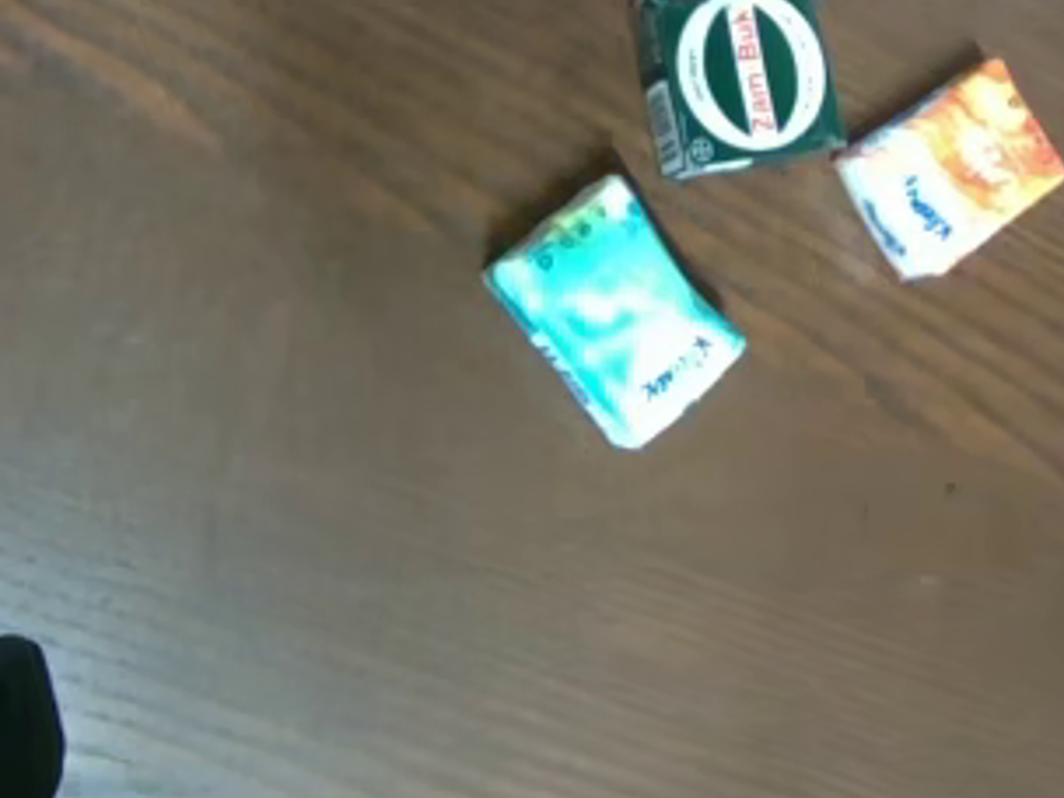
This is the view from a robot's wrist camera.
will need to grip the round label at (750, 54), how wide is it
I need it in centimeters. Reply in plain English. Edge to edge, the round label at (750, 54) spans 5.4 centimeters.
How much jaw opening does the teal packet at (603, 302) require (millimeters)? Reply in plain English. The width of the teal packet at (603, 302) is 51 millimeters.
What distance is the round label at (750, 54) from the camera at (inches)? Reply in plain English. Relative to the camera, the round label at (750, 54) sits at a depth of 15.4 inches.
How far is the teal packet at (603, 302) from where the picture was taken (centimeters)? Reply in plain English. The teal packet at (603, 302) lies at roughly 36.0 centimeters from the camera.
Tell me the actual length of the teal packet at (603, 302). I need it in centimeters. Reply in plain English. The estimated length of the teal packet at (603, 302) is 7.6 centimeters.
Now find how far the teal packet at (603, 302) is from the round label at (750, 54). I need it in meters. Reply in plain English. The straight-line distance between the round label at (750, 54) and the teal packet at (603, 302) is 0.105 meters.
